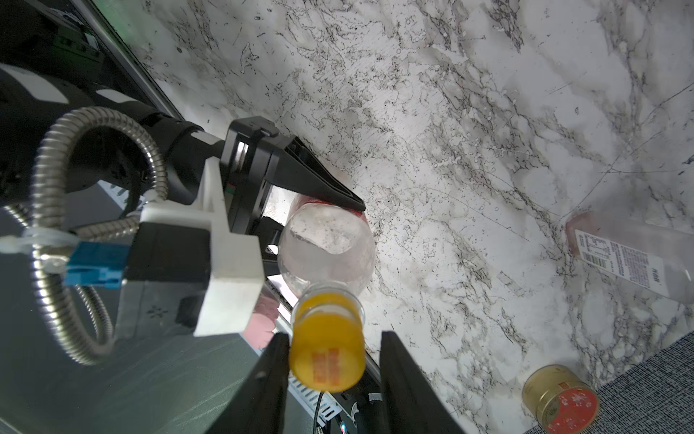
Drag the bottle seen at 613,237 horizontally toward the nearest side edge of the frame. Which of its sides is at the front, left or right?
Options: left | right
right
Taking image rows numbered from the top, is the row of the orange-yellow cap seen at 326,351 minus the row of the bottle seen at 613,237 negative or positive?
Options: positive | negative
positive
In standard pixel coordinates, does the orange-yellow cap seen at 326,351 have a smaller x-coordinate than the bottle seen at 613,237?
Options: yes | no
yes
